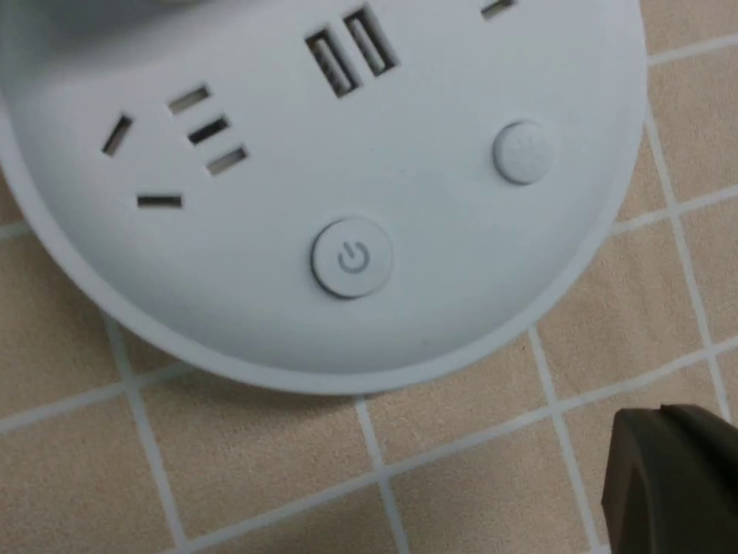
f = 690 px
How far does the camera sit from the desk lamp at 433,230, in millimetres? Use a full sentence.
In this image, the depth of the desk lamp at 433,230 is roughly 135 millimetres.
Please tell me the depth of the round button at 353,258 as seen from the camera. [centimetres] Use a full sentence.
Measured from the camera, the round button at 353,258 is 13.0 centimetres away.
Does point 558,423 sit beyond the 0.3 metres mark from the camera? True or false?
false
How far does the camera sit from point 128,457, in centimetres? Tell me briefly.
The distance from the camera to point 128,457 is 15.5 centimetres.
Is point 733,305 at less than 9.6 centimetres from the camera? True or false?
false
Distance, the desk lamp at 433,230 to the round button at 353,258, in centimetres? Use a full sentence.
The actual distance between the desk lamp at 433,230 and the round button at 353,258 is close to 1.7 centimetres.
